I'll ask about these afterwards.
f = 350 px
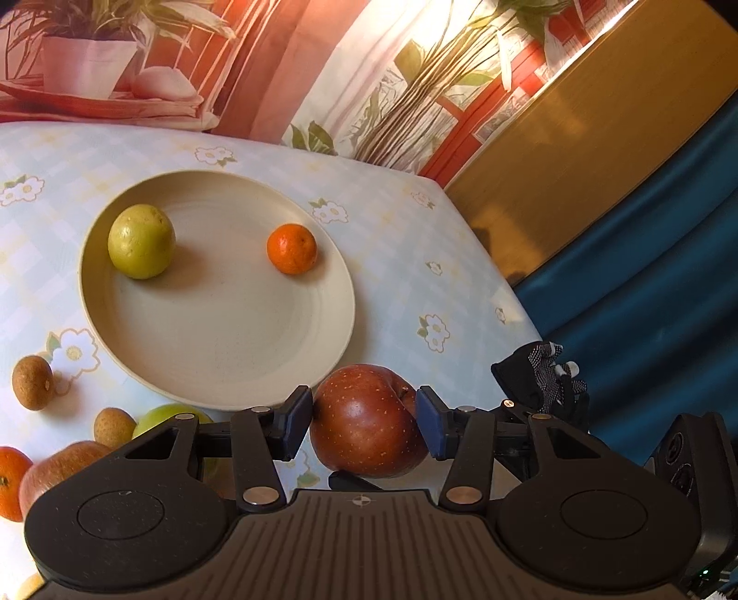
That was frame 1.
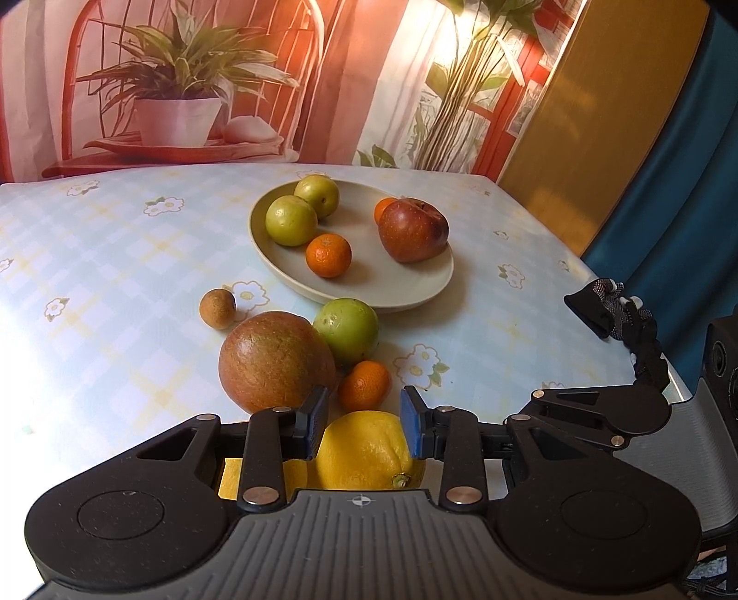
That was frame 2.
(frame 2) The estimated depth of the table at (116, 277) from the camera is 0.232 m.
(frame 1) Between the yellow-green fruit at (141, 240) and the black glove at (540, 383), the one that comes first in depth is the yellow-green fruit.
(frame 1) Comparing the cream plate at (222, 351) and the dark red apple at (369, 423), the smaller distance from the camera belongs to the dark red apple.
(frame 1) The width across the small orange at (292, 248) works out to 0.037 m.
